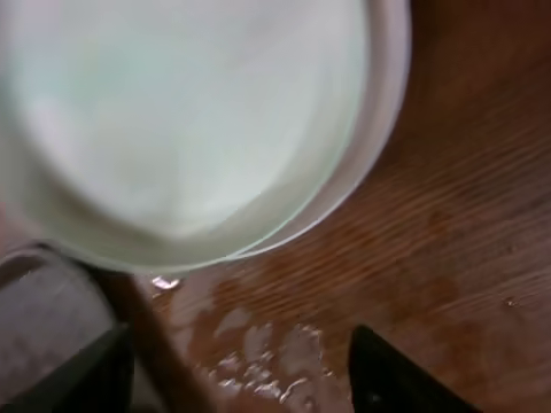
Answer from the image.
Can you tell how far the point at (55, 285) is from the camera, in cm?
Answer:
Depth: 21.8 cm.
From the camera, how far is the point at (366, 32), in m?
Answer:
Roughly 0.167 m.
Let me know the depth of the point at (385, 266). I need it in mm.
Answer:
188 mm from the camera.
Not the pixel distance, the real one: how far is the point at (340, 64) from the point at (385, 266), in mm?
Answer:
About 98 mm, straight-line.
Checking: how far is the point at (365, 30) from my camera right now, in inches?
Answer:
Around 6.5 in.
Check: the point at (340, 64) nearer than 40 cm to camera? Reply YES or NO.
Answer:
YES
